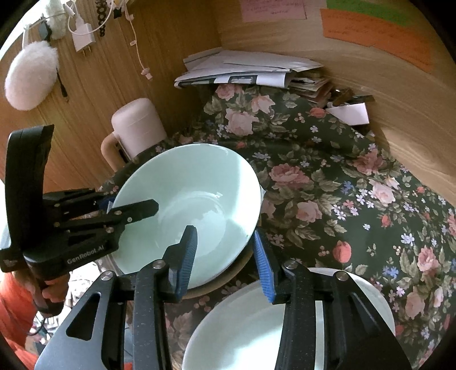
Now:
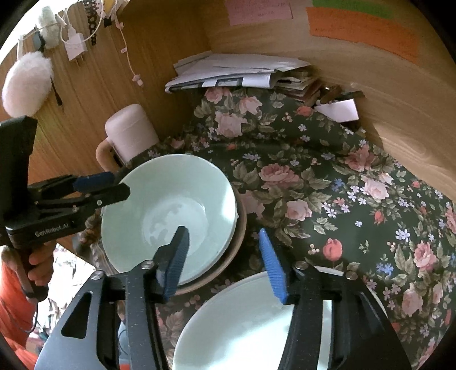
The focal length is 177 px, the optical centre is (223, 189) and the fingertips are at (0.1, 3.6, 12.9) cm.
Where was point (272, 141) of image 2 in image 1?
[282, 140]
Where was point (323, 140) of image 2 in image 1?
[334, 142]
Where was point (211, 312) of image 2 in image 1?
[222, 315]
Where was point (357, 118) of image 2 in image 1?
[367, 122]
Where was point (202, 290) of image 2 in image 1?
[215, 292]
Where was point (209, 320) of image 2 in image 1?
[220, 323]
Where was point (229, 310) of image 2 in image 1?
[241, 313]
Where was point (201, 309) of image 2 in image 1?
[212, 312]
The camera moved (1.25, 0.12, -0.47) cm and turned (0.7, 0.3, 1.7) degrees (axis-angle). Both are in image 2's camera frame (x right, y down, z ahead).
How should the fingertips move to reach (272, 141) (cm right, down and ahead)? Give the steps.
Same point in image 1: (282, 140)
Lens distortion: small
Corrected for the turn = (282, 140) rotated by (-0.7, -0.3, -1.7) degrees = (279, 141)
Disparity in x = 279 − 272 = 7 px, too small to triangulate
Estimated depth ≈ 27.2 cm
Right of the camera ≈ 7.9 cm
Down from the camera ≈ -7.9 cm
Offset = (right, down, depth) − fingertips = (7.9, -7.9, 27.2) − (0.1, 3.6, 12.9) = (7.8, -11.5, 14.3) cm
Would the fingertips close on that exact spot? no
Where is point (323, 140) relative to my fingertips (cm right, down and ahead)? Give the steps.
Same point in image 1: (334, 142)
Lens distortion: too large to triangulate
Estimated depth ≈ 21.9 cm
Right of the camera ≈ 14.5 cm
Down from the camera ≈ -7.2 cm
Offset = (right, down, depth) − fingertips = (14.5, -7.2, 21.9) − (0.1, 3.6, 12.9) = (14.4, -10.8, 9.0) cm
Would the fingertips close on that exact spot? no
